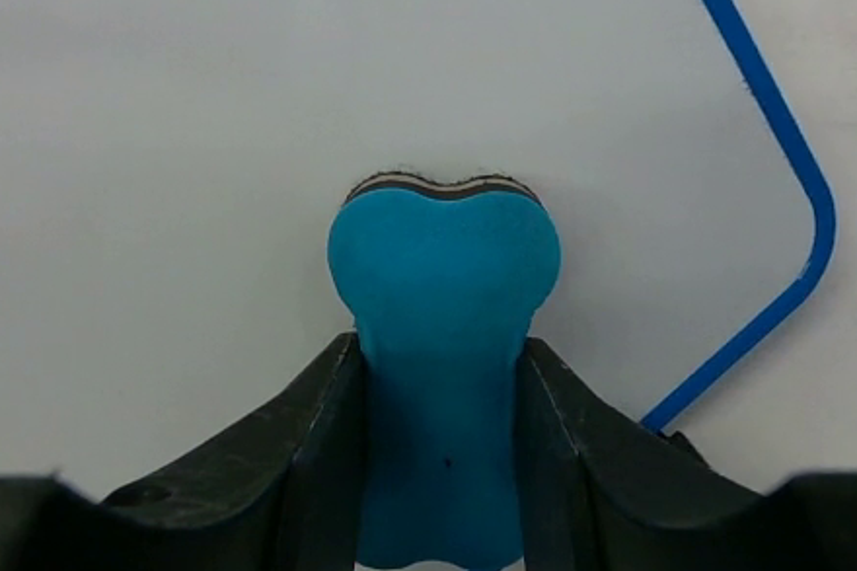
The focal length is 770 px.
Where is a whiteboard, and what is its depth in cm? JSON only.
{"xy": [137, 20], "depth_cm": 28.2}
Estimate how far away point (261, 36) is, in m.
0.27
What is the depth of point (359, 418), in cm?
13.4
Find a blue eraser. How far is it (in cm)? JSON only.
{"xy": [443, 269], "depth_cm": 12.7}
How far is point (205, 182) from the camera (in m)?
0.25
